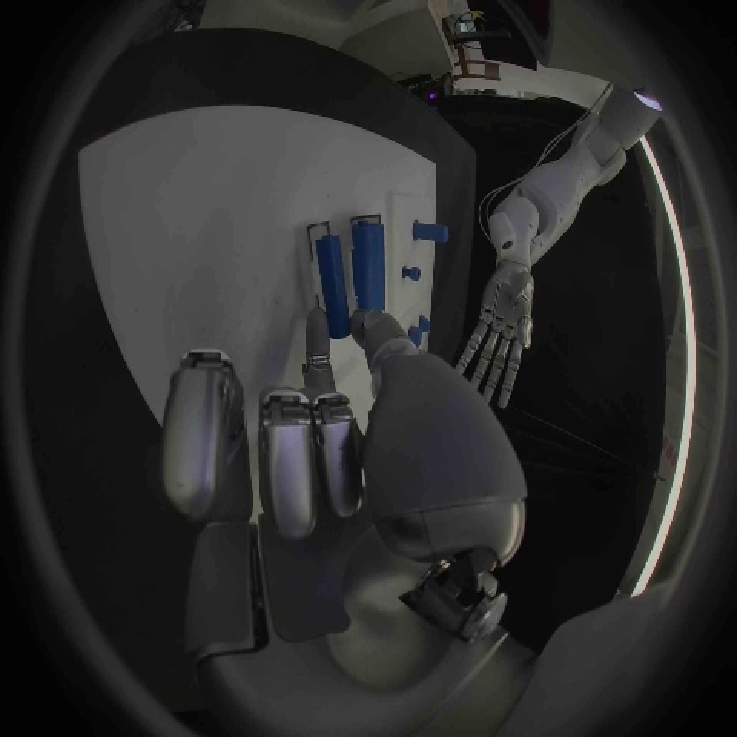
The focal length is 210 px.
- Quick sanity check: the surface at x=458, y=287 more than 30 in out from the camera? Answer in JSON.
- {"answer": false}
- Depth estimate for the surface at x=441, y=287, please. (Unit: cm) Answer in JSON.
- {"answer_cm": 41.8}
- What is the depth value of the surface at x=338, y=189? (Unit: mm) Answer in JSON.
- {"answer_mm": 145}
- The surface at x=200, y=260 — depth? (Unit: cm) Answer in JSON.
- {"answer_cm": 8.6}
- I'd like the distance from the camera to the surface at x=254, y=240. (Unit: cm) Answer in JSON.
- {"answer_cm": 10.8}
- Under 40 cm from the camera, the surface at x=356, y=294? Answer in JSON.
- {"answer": true}
